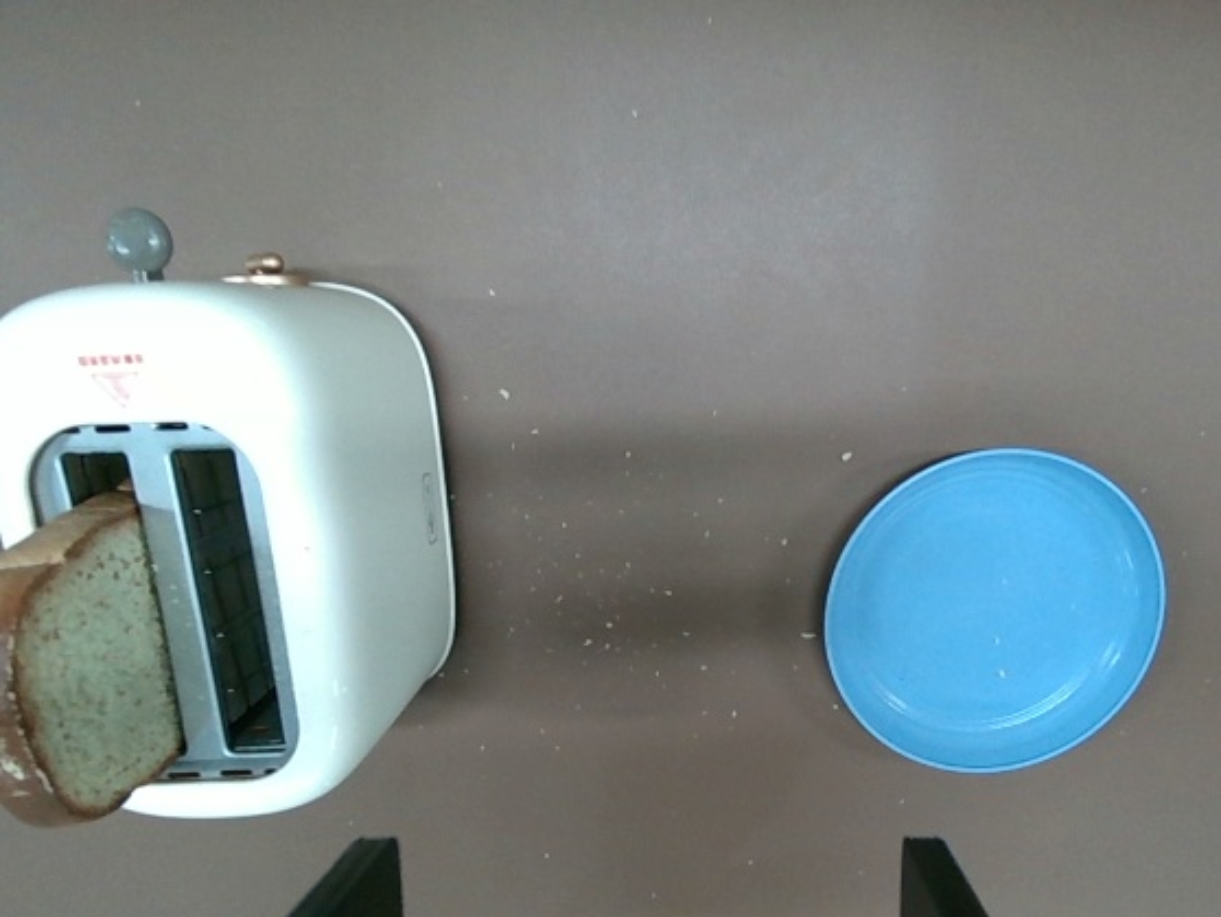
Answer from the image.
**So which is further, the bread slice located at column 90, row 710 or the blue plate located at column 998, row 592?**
The blue plate

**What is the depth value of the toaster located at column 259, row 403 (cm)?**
31.4 centimeters

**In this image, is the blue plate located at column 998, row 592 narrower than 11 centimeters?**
Nope

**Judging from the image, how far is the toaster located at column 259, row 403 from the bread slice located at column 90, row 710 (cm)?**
12.4 centimeters

